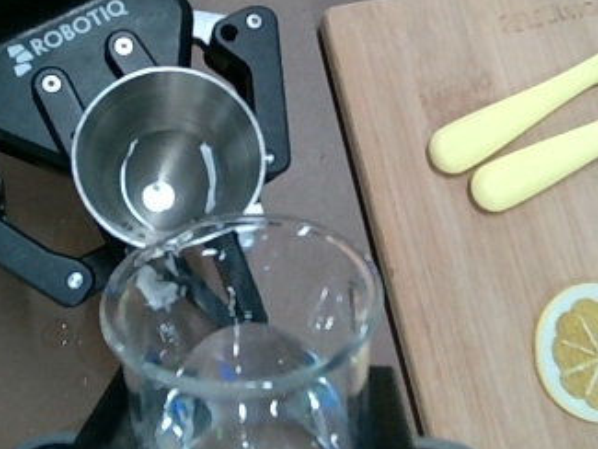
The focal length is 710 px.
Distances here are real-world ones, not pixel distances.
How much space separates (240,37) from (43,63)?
53 mm

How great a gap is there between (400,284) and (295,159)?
7.5 cm

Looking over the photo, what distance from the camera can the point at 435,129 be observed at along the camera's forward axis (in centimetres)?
32.3

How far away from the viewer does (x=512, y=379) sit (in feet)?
1.028

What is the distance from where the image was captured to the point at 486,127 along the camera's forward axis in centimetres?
31.8

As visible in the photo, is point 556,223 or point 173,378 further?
point 556,223

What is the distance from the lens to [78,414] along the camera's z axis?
12.35 inches

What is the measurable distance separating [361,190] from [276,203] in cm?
4.0

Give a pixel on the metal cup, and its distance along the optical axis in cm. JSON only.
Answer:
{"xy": [166, 162], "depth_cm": 18.8}

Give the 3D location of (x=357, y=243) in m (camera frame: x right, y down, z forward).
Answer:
(0.027, 0.008, 0.332)

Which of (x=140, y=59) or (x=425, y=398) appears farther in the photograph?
(x=425, y=398)

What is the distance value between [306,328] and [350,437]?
31 millimetres

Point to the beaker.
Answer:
(243, 427)

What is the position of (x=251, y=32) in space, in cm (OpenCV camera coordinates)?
(-1.4, -5.5, 19.8)

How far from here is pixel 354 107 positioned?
0.322m

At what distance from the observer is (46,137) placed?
182mm

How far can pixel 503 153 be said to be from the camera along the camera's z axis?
1.059ft

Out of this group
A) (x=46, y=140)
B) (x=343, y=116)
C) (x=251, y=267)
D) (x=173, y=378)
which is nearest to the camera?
(x=173, y=378)

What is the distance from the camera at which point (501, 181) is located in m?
0.316
